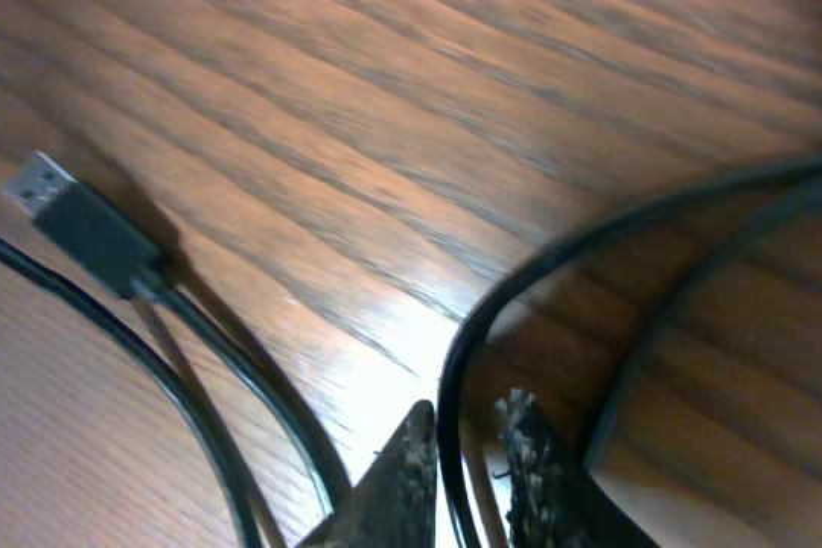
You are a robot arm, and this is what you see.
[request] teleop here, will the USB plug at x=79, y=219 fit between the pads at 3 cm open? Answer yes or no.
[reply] Yes
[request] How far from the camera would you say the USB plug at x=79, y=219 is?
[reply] 11.1 cm
